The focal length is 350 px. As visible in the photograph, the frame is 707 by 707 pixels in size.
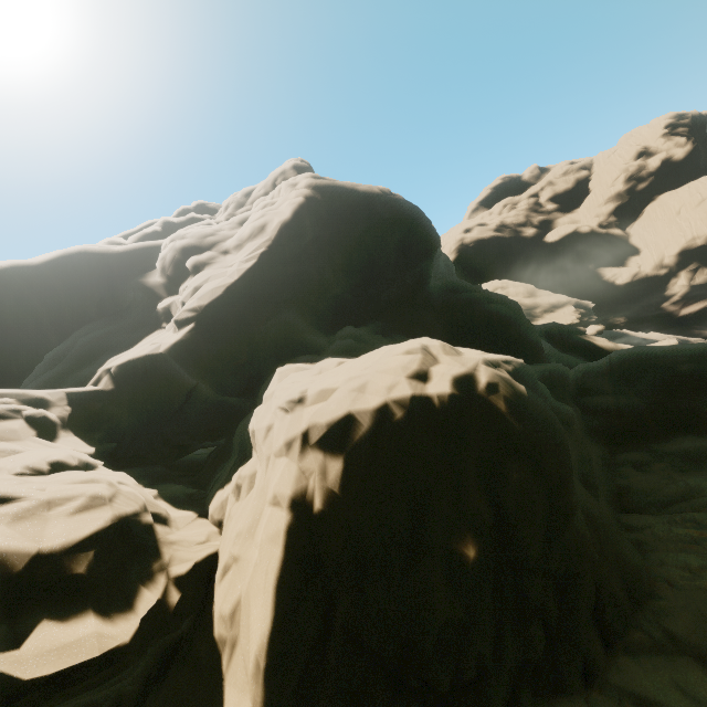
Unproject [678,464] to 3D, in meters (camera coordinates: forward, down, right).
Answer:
(12.46, 3.91, 11.47)

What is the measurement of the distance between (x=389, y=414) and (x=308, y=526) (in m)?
3.16

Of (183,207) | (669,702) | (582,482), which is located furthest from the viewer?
(183,207)

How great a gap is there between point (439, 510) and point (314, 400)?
4.36 m

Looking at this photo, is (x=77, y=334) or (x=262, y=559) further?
(x=77, y=334)

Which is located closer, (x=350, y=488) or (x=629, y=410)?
(x=350, y=488)

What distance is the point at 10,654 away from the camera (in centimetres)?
476

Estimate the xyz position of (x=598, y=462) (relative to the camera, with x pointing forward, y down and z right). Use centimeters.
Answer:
(1351, 416, 935)

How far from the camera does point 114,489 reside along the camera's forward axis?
27.4 ft

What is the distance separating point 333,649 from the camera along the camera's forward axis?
655 cm

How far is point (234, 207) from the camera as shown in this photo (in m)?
36.1

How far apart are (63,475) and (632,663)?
487 inches

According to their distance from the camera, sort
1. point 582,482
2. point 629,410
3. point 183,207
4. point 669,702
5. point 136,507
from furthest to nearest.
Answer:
point 183,207
point 629,410
point 582,482
point 136,507
point 669,702

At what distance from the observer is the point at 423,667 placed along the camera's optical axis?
20.8 feet

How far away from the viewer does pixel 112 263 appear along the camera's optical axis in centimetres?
2630

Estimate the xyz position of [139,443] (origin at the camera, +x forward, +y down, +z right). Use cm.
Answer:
(1398, 356, -845)

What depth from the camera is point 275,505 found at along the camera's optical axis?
8.06 metres

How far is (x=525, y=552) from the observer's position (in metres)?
6.68

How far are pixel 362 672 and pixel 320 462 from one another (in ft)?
12.8

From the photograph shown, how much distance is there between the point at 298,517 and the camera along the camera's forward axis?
7.60m

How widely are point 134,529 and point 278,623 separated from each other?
406cm

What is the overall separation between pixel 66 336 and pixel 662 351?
36571 millimetres

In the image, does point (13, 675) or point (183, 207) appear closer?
point (13, 675)
